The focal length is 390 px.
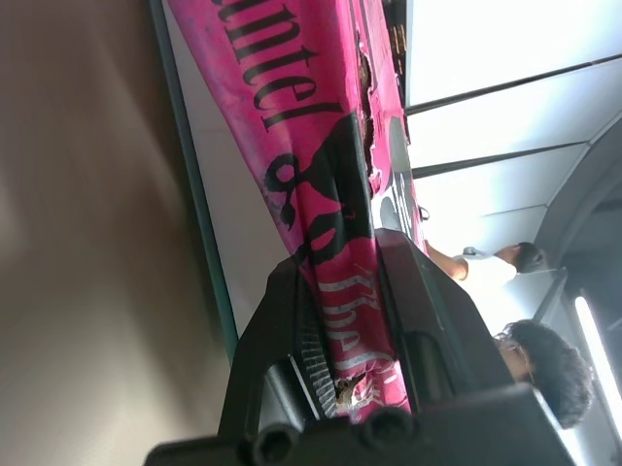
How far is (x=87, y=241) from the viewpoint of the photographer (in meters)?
0.088

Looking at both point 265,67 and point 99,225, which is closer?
point 265,67

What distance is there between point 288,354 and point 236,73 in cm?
5.0

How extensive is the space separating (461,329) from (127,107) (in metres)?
0.100

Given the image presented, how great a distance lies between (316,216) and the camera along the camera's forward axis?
0.071 m

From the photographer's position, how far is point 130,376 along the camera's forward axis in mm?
96

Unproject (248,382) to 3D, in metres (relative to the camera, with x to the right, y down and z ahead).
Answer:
(-0.011, 0.025, 0.065)

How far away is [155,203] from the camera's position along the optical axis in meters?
0.109

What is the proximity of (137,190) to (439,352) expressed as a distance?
8.6 cm

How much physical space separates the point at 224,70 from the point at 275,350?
50 millimetres

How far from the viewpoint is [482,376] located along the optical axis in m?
0.061

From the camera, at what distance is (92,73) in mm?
94

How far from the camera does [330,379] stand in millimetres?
84

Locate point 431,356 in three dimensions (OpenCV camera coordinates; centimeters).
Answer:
(2.0, 2.0, 6.3)

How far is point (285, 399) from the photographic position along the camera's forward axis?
67mm

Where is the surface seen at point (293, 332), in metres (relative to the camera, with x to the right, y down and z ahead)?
(-0.003, 0.018, 0.069)

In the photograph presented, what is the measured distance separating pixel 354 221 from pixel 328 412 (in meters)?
0.040

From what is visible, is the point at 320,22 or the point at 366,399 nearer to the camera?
the point at 320,22

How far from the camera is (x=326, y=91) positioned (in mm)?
66

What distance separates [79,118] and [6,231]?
0.033 meters
